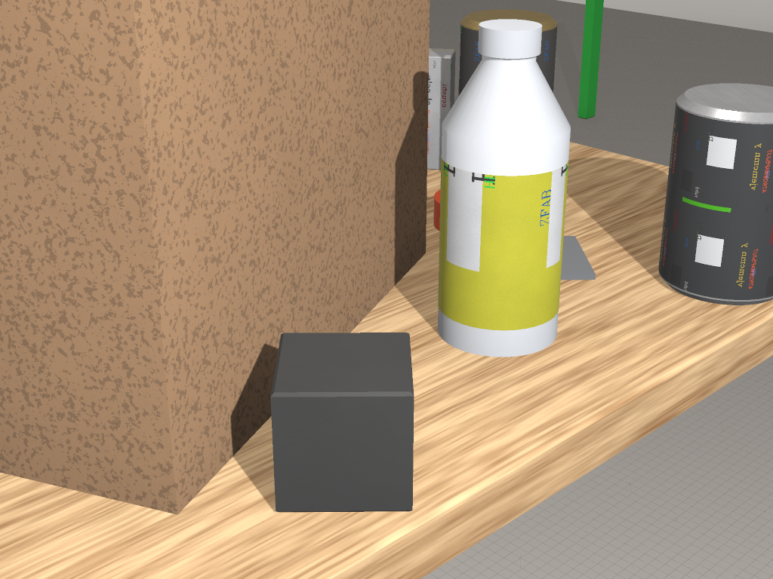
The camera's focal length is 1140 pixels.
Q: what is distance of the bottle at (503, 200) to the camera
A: Close to 0.543 m.
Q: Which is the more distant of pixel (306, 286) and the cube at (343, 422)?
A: Pixel (306, 286).
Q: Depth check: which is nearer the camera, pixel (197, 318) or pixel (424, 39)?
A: Going with pixel (197, 318).
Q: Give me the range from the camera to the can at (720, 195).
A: Estimated at 0.610 m.
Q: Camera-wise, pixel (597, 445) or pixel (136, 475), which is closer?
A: The closer one is pixel (136, 475).
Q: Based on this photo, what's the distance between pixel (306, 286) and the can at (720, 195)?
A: Looks like 0.233 m.
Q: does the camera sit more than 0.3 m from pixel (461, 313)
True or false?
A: true
